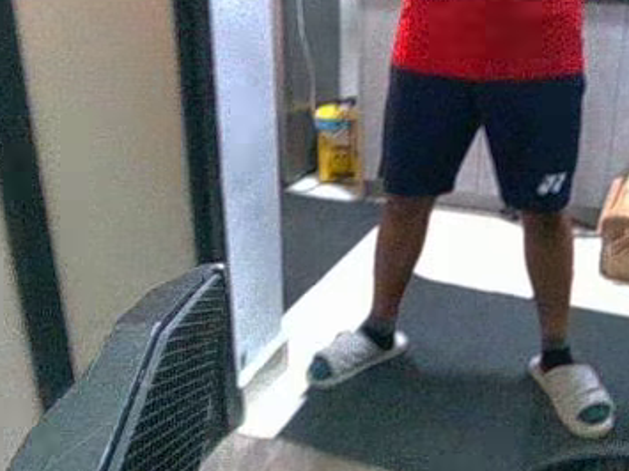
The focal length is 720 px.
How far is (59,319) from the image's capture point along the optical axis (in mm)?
1076

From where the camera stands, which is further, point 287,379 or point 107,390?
point 287,379

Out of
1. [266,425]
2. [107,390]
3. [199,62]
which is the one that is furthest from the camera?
[266,425]

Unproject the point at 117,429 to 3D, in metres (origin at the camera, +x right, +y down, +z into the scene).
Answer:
(-0.019, 0.019, 0.073)

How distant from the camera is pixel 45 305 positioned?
1050mm

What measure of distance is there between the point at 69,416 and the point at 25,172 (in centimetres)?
97.7

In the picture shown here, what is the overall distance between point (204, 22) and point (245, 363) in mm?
667

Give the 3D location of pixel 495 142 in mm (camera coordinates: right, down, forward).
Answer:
(336, -172, 1312)

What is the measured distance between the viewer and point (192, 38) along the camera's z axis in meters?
1.151

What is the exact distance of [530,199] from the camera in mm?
1314

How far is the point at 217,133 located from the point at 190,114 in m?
0.061

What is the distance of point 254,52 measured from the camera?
1303mm

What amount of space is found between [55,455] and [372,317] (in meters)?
1.558

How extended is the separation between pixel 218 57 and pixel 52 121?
32.0 cm

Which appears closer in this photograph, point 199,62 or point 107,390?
point 107,390

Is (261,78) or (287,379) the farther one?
(287,379)

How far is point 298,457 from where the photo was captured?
4.499ft

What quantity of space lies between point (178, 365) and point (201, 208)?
118.3 centimetres

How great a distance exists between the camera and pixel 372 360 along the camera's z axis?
1602 mm

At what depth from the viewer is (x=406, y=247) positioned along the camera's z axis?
1490mm

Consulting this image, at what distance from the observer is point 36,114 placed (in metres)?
0.974

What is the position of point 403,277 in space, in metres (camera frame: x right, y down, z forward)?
(0.190, 0.090, 1.540)

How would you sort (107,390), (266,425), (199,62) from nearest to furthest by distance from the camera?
1. (107,390)
2. (199,62)
3. (266,425)
